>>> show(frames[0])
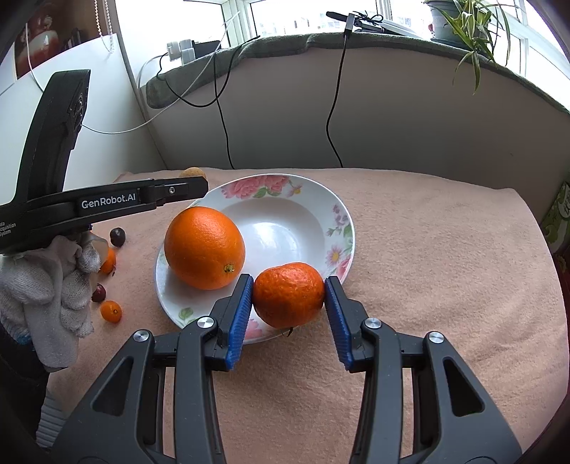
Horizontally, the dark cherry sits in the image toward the left.
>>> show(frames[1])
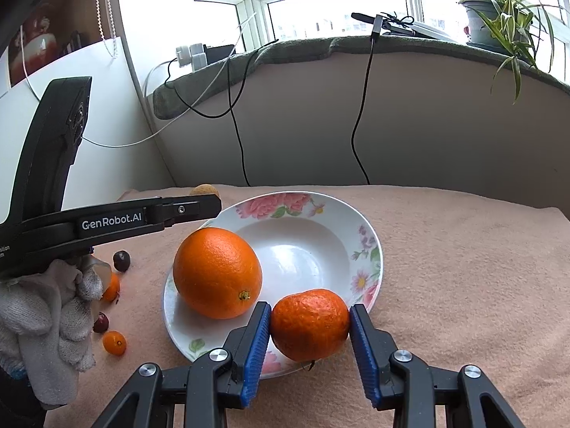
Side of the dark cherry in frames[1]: left.
